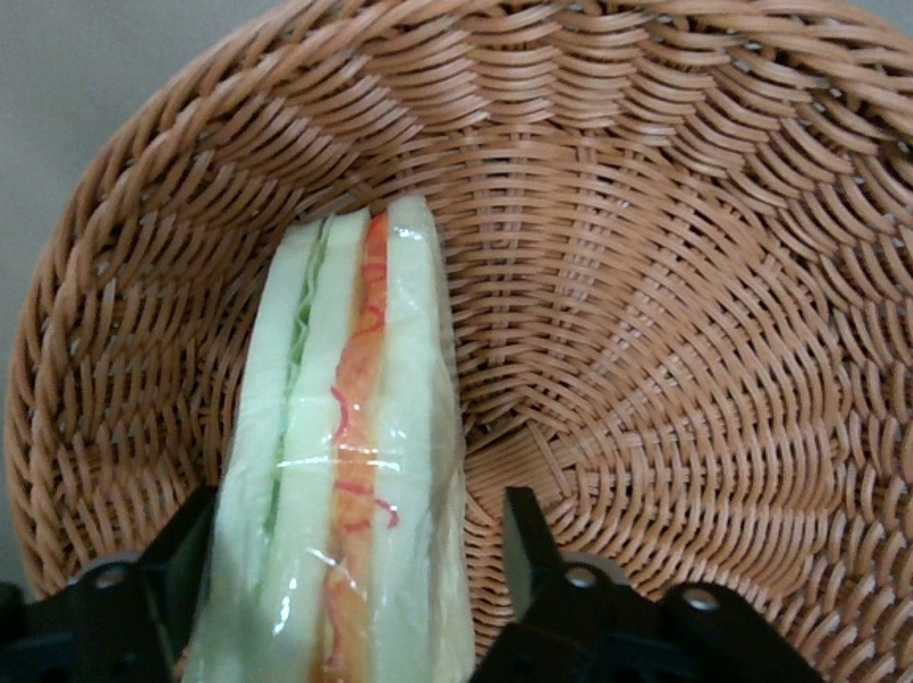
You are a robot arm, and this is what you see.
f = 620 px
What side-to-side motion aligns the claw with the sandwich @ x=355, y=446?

1 mm left.

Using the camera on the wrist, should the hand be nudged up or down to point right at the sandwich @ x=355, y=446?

Up.

